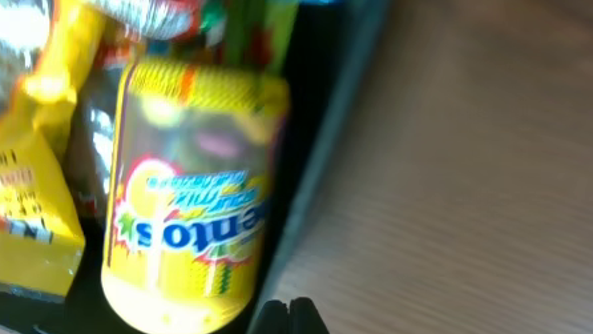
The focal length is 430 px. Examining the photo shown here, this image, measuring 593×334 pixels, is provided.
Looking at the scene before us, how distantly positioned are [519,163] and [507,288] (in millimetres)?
66

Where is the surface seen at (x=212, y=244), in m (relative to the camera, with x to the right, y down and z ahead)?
(-0.027, 0.025, 0.138)

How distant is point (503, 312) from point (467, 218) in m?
0.058

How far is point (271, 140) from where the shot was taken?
0.140 metres

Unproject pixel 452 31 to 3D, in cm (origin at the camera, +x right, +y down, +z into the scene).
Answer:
(6.3, -5.5, 17.6)

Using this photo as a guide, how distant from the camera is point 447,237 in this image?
20.9cm

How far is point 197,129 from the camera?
0.415 feet

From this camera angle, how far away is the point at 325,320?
23.5 cm

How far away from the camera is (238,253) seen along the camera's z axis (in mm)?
145

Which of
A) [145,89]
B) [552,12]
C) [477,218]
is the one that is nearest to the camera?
[145,89]

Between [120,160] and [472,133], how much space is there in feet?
0.472

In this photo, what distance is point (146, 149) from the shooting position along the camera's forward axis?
0.130m

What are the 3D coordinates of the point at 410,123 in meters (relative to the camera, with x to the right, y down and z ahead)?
(0.050, -0.019, 0.191)

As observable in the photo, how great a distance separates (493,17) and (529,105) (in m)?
0.040

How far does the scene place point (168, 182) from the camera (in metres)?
0.131

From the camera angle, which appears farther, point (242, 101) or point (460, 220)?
point (460, 220)

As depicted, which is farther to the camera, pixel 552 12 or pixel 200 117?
pixel 552 12

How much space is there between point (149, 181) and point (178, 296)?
1.57 inches

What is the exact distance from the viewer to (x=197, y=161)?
0.130 m

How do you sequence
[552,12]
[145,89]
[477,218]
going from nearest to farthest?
[145,89]
[552,12]
[477,218]

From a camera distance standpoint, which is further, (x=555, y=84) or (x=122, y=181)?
(x=555, y=84)

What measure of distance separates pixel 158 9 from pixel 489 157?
148 mm

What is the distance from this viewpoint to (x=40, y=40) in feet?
0.471
